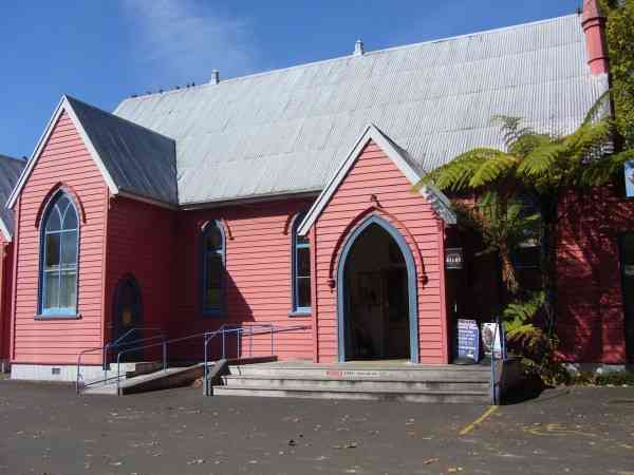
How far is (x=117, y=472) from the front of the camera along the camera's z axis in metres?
7.77

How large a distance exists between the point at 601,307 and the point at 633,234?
1815 millimetres

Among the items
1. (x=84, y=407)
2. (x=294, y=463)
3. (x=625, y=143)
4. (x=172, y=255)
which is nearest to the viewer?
(x=294, y=463)

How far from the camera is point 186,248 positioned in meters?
20.0

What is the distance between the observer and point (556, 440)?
29.3ft

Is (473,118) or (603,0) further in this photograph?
(603,0)

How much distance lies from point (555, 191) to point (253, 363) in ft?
27.4

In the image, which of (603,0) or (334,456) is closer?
(334,456)

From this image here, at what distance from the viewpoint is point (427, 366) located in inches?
547

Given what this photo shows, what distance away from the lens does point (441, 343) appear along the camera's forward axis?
14289 millimetres

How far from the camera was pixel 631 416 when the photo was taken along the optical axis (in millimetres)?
10539

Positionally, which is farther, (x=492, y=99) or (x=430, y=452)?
(x=492, y=99)

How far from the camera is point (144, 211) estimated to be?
62.5 feet

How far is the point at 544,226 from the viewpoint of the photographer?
14.7m

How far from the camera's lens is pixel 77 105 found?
61.7 feet

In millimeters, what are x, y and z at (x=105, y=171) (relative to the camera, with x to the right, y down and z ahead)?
(-5692, -1774, 17672)

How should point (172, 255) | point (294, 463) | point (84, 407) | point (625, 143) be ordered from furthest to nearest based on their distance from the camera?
point (172, 255)
point (625, 143)
point (84, 407)
point (294, 463)

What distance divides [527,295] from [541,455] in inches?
315

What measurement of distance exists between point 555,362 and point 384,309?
4859 millimetres

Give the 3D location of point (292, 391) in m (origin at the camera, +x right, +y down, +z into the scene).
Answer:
(-0.53, 3.28, 14.04)

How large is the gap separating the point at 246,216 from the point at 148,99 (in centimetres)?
978

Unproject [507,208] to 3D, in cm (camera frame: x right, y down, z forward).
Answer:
(433, -66, 1493)

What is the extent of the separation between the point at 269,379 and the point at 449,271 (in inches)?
187
